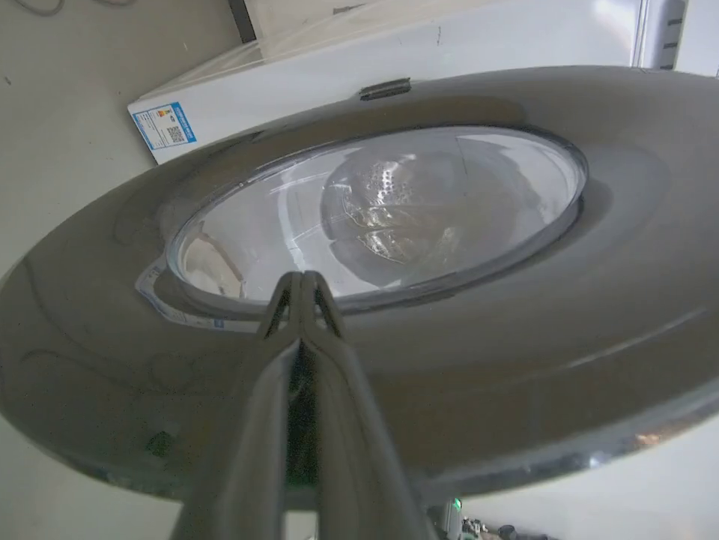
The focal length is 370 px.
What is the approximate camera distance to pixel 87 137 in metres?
0.524

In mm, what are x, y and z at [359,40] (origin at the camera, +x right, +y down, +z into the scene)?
(0, -355, 559)

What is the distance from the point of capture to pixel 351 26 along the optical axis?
630 millimetres

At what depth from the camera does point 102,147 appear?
1.807 feet

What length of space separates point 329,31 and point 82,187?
0.513 m

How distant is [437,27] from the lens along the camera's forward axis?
1.765ft

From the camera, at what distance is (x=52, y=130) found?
1.557ft

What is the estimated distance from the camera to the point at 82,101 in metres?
0.513

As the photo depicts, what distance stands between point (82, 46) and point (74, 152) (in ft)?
0.575

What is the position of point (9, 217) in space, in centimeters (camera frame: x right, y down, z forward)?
(-47.4, -7.0, 42.6)

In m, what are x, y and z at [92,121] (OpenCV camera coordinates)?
(-0.434, -0.244, 0.532)

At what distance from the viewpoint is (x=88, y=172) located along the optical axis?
1.751ft

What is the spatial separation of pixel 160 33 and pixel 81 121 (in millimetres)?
286

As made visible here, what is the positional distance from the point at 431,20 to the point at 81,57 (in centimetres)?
54.7

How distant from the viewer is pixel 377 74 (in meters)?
0.581

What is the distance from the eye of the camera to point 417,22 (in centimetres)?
54.3

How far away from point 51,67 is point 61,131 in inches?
3.74
